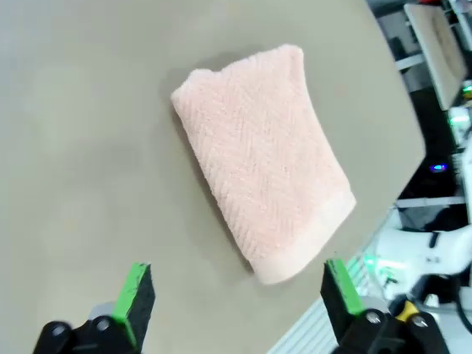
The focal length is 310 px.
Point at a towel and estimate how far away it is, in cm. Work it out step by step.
Location: (261, 157)
Edges: (232, 63), (305, 267)
Apparent span = √((305 - 232)² + (267 - 63)²) = 217 px
Physical span ≈ 25.7 cm
Depth = focal length × physical span / apparent span = 310 × 25.7 / 217 = 36.7 cm
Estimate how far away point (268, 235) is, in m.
0.34
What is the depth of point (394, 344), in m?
0.10
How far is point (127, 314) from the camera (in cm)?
11.4
